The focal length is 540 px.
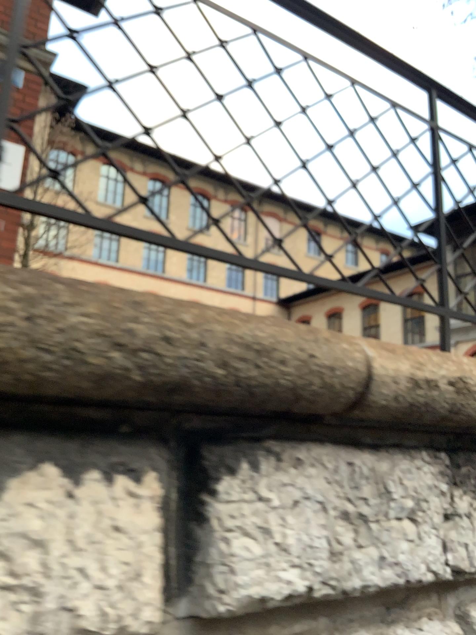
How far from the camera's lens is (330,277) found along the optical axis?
1.45 meters

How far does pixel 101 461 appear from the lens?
0.93 meters

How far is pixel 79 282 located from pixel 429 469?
101cm

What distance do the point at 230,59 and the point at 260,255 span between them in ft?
1.74

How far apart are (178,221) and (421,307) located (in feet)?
2.73

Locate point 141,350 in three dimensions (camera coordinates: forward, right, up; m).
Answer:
(0.90, -0.16, -0.07)

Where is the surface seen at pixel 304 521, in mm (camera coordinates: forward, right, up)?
(1124, 142, -440)

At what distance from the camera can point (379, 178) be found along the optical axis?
1671mm

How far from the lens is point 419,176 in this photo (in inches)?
70.1

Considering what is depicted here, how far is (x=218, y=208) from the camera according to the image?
1281 millimetres

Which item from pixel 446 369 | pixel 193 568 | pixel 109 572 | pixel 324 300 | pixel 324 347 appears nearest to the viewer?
pixel 109 572

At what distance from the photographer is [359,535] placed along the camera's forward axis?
1.19 meters

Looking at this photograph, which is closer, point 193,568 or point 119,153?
point 193,568

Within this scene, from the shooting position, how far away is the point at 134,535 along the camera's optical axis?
93 centimetres

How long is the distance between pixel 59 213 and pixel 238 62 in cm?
66

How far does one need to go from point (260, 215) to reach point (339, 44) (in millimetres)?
754

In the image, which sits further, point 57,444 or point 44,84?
point 44,84

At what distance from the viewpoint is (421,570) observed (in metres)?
1.26

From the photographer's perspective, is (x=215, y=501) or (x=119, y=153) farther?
(x=119, y=153)

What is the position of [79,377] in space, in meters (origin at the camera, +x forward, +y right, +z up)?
(0.86, -0.25, -0.11)

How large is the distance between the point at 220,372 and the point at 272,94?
86 cm

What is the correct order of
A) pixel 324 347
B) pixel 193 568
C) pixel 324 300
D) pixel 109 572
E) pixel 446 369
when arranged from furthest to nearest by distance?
pixel 324 300, pixel 446 369, pixel 324 347, pixel 193 568, pixel 109 572

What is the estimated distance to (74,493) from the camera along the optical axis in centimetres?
89
